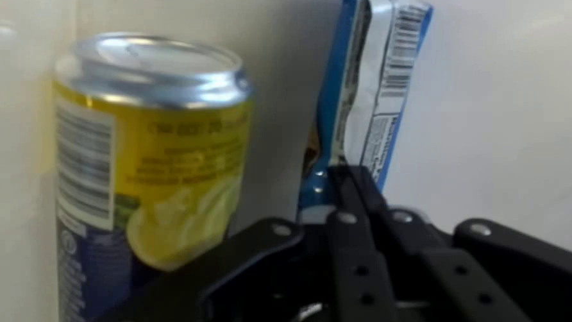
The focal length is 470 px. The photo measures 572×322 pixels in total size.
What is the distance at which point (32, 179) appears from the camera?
17.5 cm

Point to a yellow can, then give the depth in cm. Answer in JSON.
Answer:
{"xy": [154, 173], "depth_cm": 12.3}

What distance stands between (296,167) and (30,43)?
0.371ft

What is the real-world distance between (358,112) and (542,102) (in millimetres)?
118

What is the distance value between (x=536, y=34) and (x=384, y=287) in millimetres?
173

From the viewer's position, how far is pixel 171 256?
0.443 ft

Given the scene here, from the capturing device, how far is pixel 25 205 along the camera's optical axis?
0.18m

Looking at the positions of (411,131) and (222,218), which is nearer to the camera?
(222,218)

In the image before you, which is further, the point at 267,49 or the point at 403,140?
the point at 403,140

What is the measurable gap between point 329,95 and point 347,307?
9.6 cm

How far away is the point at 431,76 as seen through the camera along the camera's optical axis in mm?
208

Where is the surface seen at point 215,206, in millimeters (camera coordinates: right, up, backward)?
(-21, -13, -138)

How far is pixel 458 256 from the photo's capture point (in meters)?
0.10

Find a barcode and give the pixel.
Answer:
(401, 79)

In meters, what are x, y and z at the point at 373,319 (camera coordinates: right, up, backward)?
(0.015, -0.027, -0.083)

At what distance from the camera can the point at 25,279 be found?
0.631 ft

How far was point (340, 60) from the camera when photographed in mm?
164

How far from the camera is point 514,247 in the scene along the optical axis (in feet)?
0.38

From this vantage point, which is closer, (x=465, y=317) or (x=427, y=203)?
(x=465, y=317)
